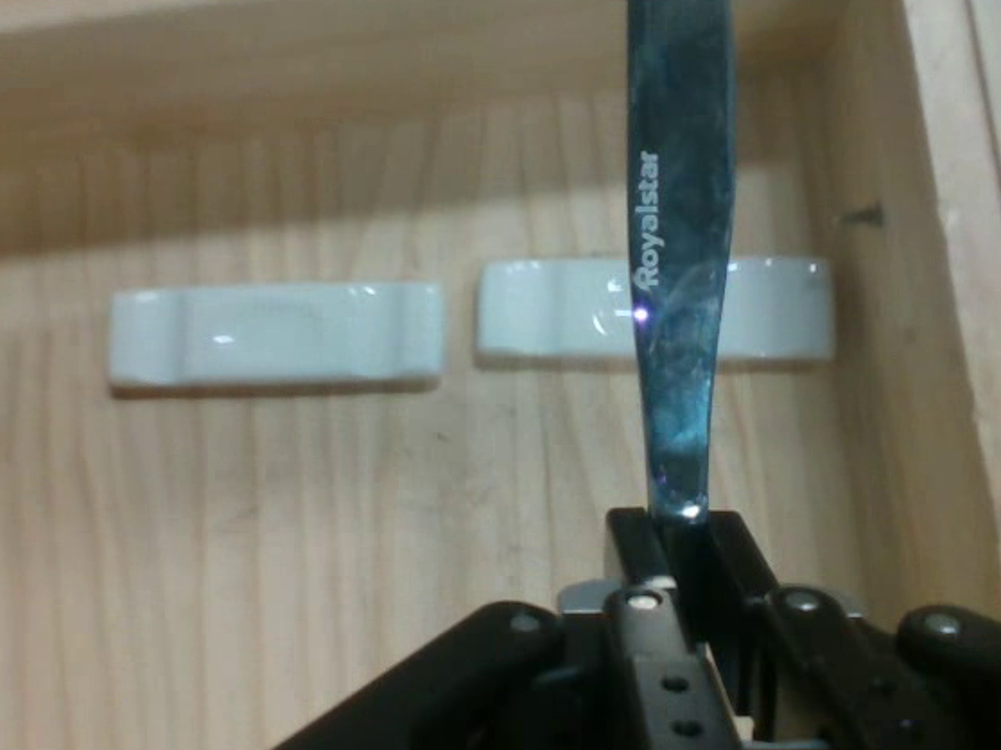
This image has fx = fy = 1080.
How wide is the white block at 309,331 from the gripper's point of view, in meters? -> Probably around 0.034 meters.
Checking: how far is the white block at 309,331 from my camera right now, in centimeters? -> Estimated at 36.4 centimeters.
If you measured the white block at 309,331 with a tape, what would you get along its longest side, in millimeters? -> It's 114 millimeters long.
